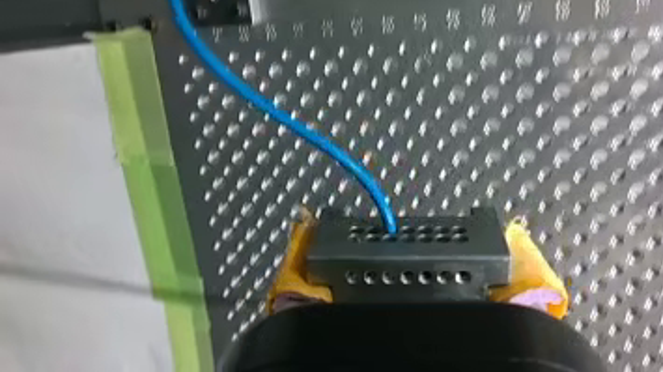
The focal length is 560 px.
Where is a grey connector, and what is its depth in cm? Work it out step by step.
Pixel: (408, 253)
Edges: (307, 255), (508, 255)
Size in the image = 508 - 307 = 201 px
Real size: about 4.0 cm
Distance from the camera = focal length * real size / size in the image = 560 * 4.0 / 201 = 11.1 cm
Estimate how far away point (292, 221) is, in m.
0.40
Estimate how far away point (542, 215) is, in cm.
34.1
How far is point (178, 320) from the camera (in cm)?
46.2
